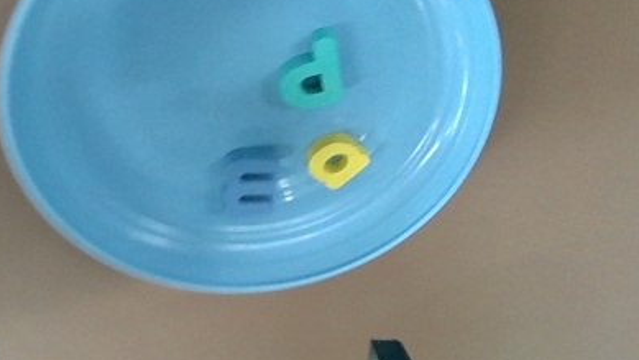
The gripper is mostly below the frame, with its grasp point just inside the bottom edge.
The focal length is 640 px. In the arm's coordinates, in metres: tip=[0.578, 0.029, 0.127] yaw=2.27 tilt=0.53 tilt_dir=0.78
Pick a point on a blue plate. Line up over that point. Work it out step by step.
Blue plate: at (247, 91)
Where the gripper would land: (185, 88)
Gap right in the picture ≈ 0.026 m
Gap up in the picture ≈ -0.003 m
Picture right, in the arm's axes = (cos(yaw), sin(yaw)) = (cos(2.27), sin(2.27)) = (-0.644, 0.765)
Picture up, in the arm's axes = (-sin(yaw), cos(yaw)) = (-0.765, -0.644)
Move = gap right × picture right + gap up × picture up = 0.026 × (-0.644, 0.765) + (-0.003) × (-0.765, -0.644) = (-0.014, 0.022) m
Target = tip + move = (0.578, 0.029) + (-0.014, 0.022) = (0.564, 0.051) m
Length of the move = √((-0.014)² + 0.022²) = 0.026 m
Lined up before the move (within 0.02 m)? 0.026 ≥ 0.02, so no
